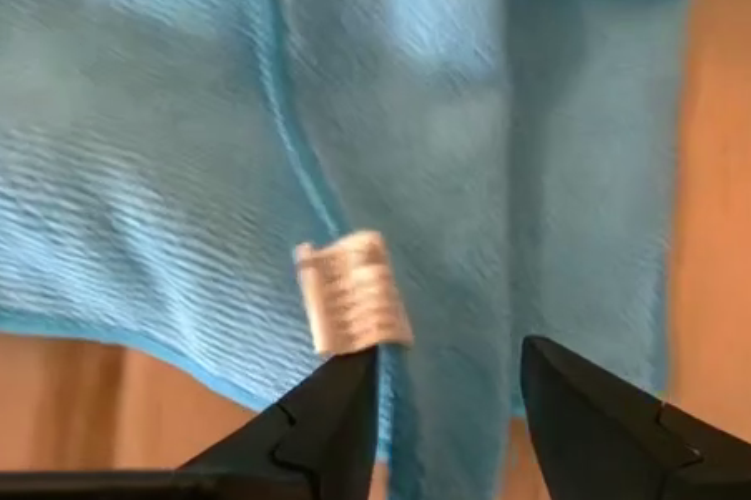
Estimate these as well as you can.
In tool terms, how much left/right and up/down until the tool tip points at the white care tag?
Left by 0.8 inches, then up by 0.3 inches.
